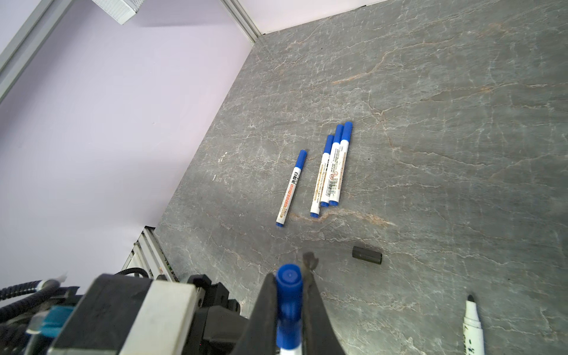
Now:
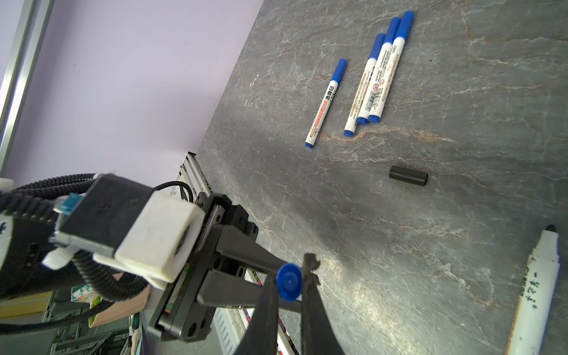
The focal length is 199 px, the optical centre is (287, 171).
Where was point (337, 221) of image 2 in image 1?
hidden
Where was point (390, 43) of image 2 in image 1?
[338, 143]
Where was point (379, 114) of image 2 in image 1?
[337, 200]
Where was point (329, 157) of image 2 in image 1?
[299, 236]
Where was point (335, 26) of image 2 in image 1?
[294, 121]
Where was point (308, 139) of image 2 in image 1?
[279, 219]
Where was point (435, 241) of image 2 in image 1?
[396, 316]
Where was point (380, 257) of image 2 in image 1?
[355, 337]
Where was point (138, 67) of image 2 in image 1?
[98, 145]
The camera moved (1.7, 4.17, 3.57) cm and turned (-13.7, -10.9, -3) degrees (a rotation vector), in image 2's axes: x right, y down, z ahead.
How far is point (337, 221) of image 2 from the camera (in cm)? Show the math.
Same point in image 1: hidden, so can't triangulate
Depth ≈ 26.3 cm
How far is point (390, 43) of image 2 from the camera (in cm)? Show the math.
Same point in image 1: (338, 143)
Lens distortion: small, but non-square pixels can throw off triangulation
Depth ≈ 25.8 cm
